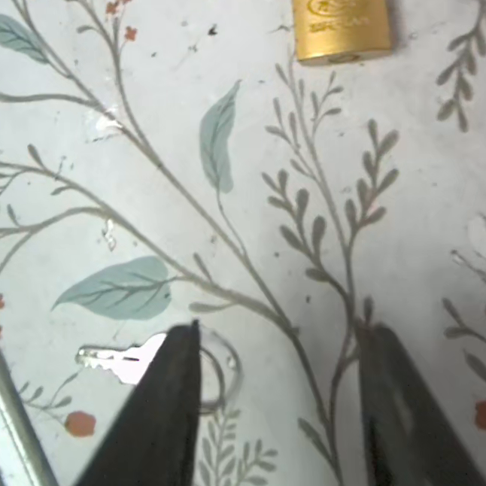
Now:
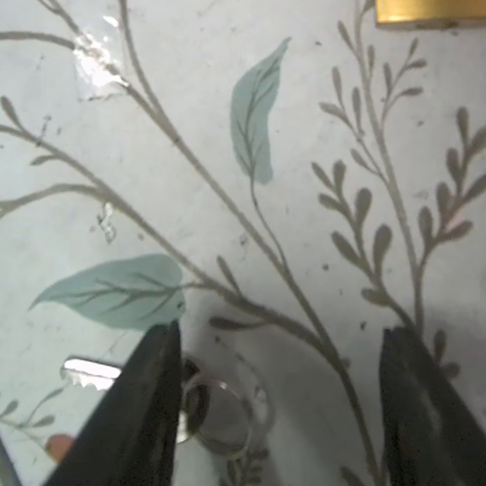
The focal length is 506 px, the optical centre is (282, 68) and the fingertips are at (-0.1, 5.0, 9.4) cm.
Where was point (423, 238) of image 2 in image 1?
[349, 223]
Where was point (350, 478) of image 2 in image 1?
[306, 428]
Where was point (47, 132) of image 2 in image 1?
[62, 168]
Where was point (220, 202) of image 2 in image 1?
[194, 211]
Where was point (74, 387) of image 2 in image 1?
[86, 370]
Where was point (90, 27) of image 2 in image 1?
[93, 86]
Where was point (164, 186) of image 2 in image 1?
[152, 202]
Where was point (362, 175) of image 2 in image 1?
[300, 179]
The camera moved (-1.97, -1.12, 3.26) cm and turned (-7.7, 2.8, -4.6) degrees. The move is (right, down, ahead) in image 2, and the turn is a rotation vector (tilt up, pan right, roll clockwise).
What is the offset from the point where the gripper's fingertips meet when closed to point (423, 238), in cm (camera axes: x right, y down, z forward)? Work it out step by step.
In image 1: (349, 223)
Lens distortion: small
Corrected for the turn = (349, 223) rotated by (7.7, -2.8, 4.6) degrees = (313, 154)
Shift in x = 313 - 423 = -110 px
Pixels from centre = 313 - 282 = 31 px
Depth = (focal length * move right - pixels from centre * move ahead) / shift = (506 * (-1.97) - 31 * 3.26) / (-110) = (-996.82 - 101.06) / (-110) = -1097.88 / (-110) = 10.0 cm
Right of the camera ≈ 2.8 cm
Down from the camera ≈ 3.1 cm
From the fingertips = (right, down, depth) - fingertips = (2.8, 3.1, 10.0) - (-0.1, 5.0, 9.4) = (2.9, -1.9, 0.6) cm
Between the fingers? maybe
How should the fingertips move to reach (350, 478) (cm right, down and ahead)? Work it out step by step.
In image 1: (306, 428)
Lens distortion: small
Corrected for the turn = (306, 428) rotated by (7.7, -2.8, 4.6) degrees = (256, 334)
Shift in y = 334 - 478 = -144 px
Pixels from centre = 334 - 68 = 266 px
Depth = (focal length * move down - pixels from centre * move ahead) / shift = (506 * (-1.12) - 266 * 3.26) / (-144) = (-566.72 - 867.16) / (-144) = -1433.88 / (-144) = 10.0 cm
Right of the camera ≈ 1.3 cm
Down from the camera ≈ 7.7 cm
From the fingertips = (right, down, depth) - fingertips = (1.3, 7.7, 10.0) - (-0.1, 5.0, 9.4) = (1.4, 2.7, 0.6) cm
Between the fingers? no
